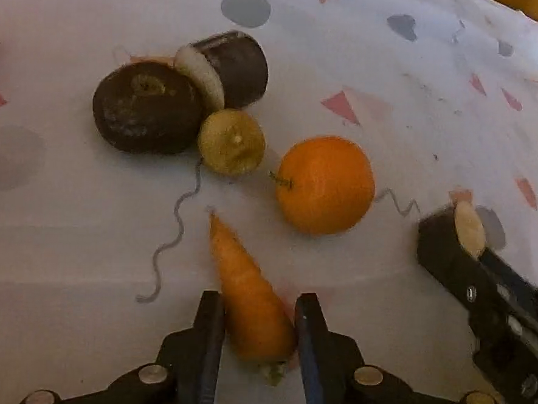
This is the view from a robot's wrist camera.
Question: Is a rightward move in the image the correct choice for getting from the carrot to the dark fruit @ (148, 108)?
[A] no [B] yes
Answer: A

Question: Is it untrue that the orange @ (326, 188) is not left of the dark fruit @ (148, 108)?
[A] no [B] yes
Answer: A

